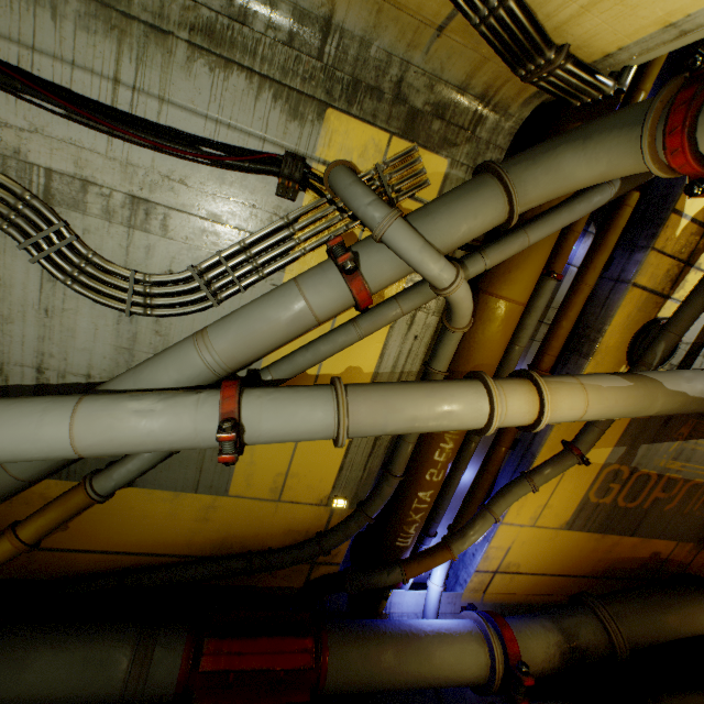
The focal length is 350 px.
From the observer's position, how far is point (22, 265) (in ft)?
10.5

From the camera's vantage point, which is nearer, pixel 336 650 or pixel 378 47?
pixel 378 47

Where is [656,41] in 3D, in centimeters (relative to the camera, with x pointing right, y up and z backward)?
(195, 199, -226)

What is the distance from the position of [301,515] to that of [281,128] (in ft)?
15.1

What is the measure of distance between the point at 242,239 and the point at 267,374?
1.36m

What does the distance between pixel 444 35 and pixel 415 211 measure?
1.35 meters

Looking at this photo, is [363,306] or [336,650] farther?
[336,650]

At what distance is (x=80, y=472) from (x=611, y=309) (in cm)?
689

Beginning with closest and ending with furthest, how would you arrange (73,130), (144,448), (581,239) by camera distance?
(144,448) < (73,130) < (581,239)

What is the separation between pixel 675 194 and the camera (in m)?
4.30

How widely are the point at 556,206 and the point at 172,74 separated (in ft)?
12.4

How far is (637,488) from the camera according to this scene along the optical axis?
6125 millimetres

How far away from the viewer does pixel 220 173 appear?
324 centimetres

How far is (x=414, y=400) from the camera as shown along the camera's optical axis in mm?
3156

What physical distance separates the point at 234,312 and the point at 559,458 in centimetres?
479

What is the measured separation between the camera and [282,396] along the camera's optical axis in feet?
9.75

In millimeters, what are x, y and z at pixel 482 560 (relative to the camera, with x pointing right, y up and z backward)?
(2209, -3532, -5965)

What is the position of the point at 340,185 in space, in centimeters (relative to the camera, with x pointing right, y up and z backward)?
(-10, 144, -303)

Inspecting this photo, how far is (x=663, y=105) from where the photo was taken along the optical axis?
2373 mm

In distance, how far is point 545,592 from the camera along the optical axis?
6.68m

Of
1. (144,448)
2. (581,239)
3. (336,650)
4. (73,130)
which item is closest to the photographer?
(144,448)

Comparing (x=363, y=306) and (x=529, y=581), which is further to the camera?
(x=529, y=581)

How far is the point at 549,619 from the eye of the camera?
5527mm
